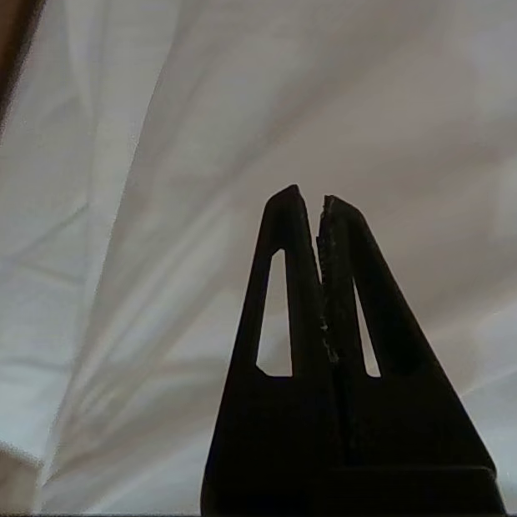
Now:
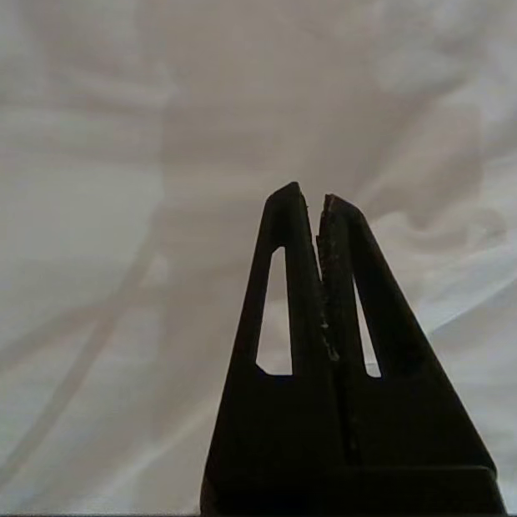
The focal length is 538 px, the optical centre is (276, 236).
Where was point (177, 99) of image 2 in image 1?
out of view
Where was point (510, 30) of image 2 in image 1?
out of view
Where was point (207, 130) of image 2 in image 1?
out of view
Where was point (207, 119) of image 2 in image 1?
out of view
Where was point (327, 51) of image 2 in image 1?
out of view
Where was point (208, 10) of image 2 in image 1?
out of view
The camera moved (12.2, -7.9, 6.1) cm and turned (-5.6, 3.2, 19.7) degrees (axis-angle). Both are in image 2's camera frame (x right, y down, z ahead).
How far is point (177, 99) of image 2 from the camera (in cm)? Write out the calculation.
Match in image 1: out of view, so can't triangulate
Depth ≈ 20.7 cm
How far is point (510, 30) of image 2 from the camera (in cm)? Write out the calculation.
Match in image 1: out of view, so can't triangulate
Depth ≈ 18.8 cm
